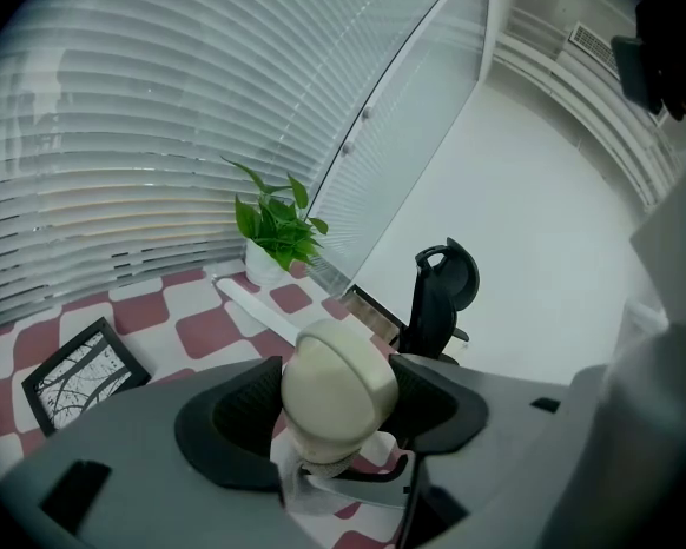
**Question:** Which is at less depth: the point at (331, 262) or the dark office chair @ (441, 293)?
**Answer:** dark office chair @ (441, 293)

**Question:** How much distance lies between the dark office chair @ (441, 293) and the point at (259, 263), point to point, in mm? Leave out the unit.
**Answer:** 475

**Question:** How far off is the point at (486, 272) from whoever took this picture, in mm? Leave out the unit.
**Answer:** 1261

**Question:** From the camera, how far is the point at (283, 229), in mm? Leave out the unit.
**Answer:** 303

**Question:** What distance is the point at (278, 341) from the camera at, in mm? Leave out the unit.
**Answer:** 274

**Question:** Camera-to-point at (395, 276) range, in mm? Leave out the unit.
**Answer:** 1595

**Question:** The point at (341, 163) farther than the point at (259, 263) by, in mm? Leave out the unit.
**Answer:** 130

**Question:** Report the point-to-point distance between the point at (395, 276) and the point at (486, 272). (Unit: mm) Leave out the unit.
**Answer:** 784

